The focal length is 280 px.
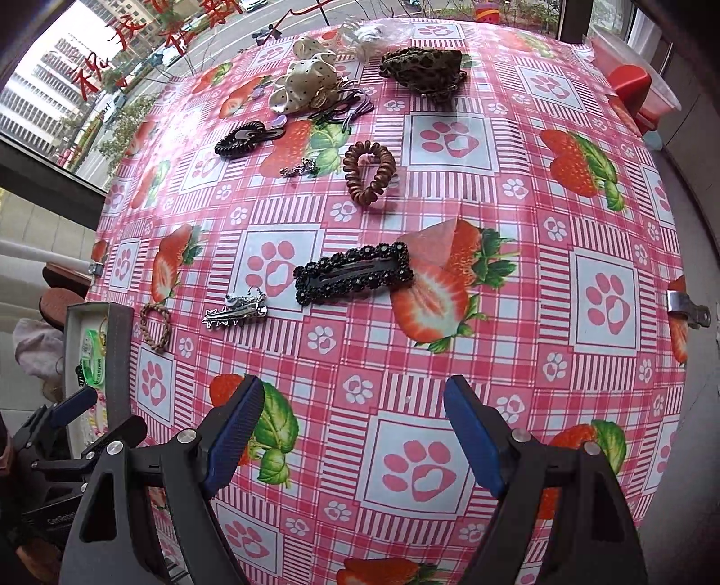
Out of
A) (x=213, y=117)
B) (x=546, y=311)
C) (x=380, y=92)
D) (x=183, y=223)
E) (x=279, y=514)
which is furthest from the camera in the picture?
(x=213, y=117)

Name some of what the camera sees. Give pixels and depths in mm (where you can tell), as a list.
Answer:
- strawberry tablecloth (517, 224): 160 mm
- black spiral tie (240, 139)
- cream dotted scrunchie (306, 83): 207 mm
- black beaded clip (355, 272): 177 mm
- red container (635, 85)
- small silver charm (299, 169): 213 mm

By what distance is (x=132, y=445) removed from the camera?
0.113 meters

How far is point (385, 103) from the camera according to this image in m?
0.209

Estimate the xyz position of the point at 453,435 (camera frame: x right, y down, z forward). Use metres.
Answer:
(0.062, 0.079, 0.150)

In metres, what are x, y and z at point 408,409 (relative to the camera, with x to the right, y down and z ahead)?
(0.035, 0.063, 0.160)

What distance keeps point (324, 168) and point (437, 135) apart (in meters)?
0.099

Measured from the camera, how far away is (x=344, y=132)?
212 mm

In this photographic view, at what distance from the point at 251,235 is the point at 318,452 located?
17.6cm

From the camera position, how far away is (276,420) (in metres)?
0.181

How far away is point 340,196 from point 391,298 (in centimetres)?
8.9

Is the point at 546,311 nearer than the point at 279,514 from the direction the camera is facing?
Yes

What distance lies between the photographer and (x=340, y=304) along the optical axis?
0.602 feet

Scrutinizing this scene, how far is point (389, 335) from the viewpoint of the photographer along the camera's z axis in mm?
172

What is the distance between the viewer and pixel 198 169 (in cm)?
25.8

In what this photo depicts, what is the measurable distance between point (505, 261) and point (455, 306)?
0.047 m

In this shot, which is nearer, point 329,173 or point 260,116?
point 329,173

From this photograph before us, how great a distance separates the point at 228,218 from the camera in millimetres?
226
